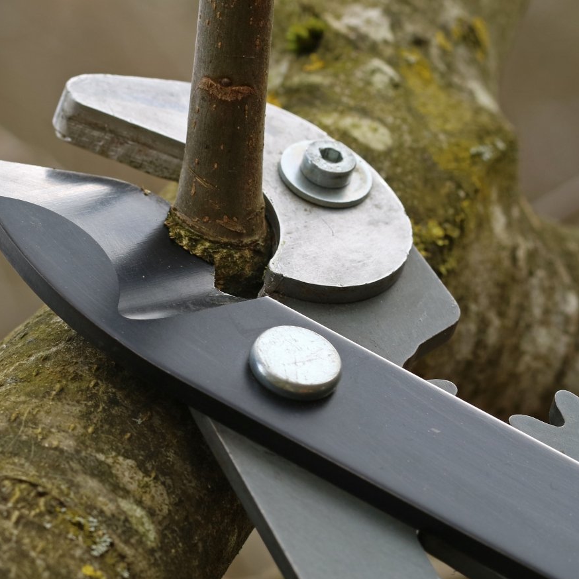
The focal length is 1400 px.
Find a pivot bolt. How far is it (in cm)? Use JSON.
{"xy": [295, 363], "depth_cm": 21.2}
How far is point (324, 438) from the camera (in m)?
0.206
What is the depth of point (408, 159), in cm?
27.9
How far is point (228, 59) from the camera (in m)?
0.206
